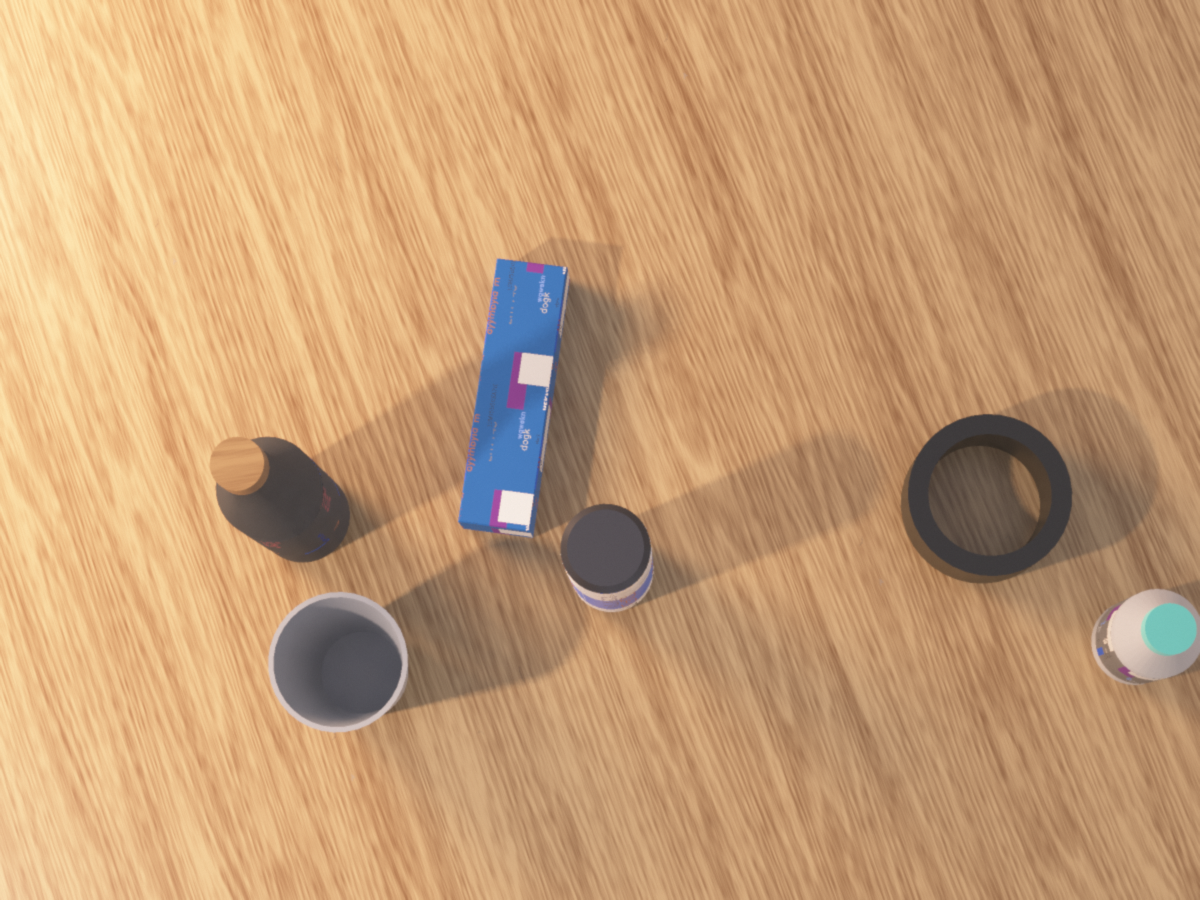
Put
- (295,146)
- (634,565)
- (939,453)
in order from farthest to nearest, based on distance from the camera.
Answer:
(295,146), (939,453), (634,565)

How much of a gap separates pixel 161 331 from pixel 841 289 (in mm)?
444

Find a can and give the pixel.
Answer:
(608,557)

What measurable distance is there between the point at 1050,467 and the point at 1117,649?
12.3 centimetres

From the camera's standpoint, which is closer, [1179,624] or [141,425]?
[1179,624]

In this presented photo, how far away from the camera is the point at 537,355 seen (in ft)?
4.865

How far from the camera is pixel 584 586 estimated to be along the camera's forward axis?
1.365 m

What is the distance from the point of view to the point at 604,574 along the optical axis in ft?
4.471

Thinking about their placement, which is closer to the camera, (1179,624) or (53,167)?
(1179,624)

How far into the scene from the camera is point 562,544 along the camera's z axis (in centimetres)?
136.9

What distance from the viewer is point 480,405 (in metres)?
1.479

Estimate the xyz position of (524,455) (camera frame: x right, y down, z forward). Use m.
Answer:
(-0.047, 0.003, 1.473)

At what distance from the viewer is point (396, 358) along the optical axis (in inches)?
59.99

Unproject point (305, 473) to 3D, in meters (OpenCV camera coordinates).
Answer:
(-0.171, 0.014, 1.362)

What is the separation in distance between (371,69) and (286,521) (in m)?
0.354

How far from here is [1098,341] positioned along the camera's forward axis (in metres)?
1.510

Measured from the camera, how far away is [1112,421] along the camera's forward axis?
1501 millimetres

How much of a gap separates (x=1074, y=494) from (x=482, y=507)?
377mm
